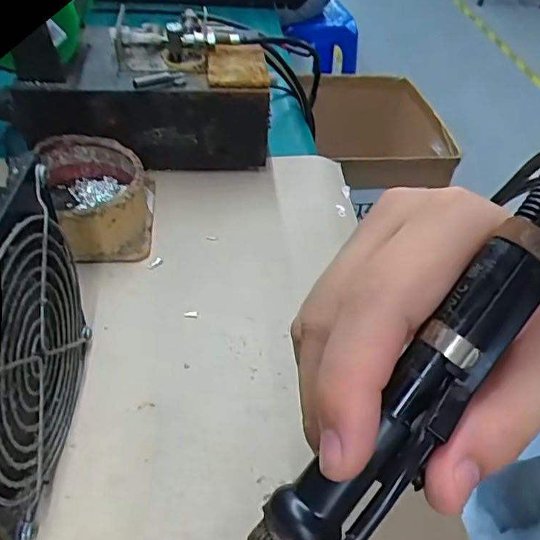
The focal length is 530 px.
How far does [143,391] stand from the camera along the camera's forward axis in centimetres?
27.9

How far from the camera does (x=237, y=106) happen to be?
38.8cm

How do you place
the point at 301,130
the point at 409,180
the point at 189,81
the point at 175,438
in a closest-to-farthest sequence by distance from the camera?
1. the point at 175,438
2. the point at 189,81
3. the point at 301,130
4. the point at 409,180

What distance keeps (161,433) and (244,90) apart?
9.55 inches

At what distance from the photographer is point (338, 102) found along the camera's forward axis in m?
1.50

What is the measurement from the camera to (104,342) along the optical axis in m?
0.30

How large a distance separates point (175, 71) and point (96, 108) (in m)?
0.06

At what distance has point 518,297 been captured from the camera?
0.495 ft

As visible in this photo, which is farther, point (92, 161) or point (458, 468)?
point (92, 161)

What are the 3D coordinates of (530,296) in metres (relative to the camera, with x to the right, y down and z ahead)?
(0.074, 0.008, 0.151)

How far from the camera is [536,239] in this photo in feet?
0.49

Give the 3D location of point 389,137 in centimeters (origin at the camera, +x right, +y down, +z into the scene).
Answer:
(36.8, -40.7, 164.1)

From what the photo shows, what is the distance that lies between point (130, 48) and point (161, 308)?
21.7cm

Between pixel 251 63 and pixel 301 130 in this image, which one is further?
pixel 301 130

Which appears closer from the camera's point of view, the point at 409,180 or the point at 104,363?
the point at 104,363

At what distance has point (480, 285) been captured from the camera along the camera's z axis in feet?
0.50

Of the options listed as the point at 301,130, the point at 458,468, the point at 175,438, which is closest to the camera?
the point at 458,468

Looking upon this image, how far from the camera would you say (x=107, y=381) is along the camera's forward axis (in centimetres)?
28.2

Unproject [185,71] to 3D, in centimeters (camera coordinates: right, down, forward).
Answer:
(-6.2, -14.5, 39.2)

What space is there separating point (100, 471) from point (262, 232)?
0.20 meters

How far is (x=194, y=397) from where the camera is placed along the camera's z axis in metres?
0.28

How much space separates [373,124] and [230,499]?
1491 millimetres

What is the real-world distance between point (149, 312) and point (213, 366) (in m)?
0.05
